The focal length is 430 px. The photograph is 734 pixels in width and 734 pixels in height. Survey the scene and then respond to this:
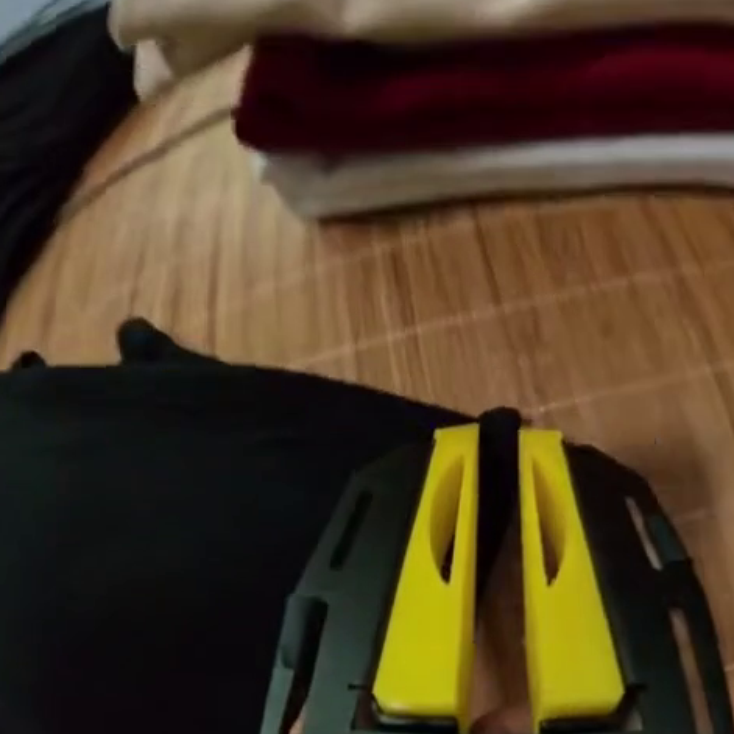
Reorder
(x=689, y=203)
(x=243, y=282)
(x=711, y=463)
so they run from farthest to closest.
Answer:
(x=243, y=282) > (x=689, y=203) > (x=711, y=463)

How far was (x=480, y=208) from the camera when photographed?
9.04 inches

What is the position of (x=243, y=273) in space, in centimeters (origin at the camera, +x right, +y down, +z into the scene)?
(-7.8, -5.8, 27.4)

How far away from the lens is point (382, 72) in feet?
0.52

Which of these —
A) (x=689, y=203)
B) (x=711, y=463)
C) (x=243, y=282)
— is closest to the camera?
(x=711, y=463)

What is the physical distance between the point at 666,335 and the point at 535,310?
2.47 inches

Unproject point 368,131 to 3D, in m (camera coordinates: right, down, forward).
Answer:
(-0.005, -0.102, 0.182)

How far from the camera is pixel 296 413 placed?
207mm

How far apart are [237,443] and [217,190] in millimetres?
212

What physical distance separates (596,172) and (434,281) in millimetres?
101

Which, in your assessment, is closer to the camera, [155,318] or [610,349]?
[610,349]

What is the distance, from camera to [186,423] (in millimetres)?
224

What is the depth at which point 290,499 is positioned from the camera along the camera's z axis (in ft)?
0.61

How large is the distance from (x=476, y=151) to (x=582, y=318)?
0.10 metres

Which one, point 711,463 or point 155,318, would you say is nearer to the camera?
point 711,463

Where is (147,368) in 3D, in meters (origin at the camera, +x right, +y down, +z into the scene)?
(-0.127, -0.003, 0.244)

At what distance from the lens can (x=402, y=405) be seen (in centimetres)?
19.3

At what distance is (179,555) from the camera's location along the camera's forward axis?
0.19 metres

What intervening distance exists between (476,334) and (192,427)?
0.489 ft

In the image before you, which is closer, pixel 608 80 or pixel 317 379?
pixel 608 80

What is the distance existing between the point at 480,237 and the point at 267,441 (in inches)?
5.77

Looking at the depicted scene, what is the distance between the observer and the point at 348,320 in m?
0.23

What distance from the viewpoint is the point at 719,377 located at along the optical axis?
0.484ft
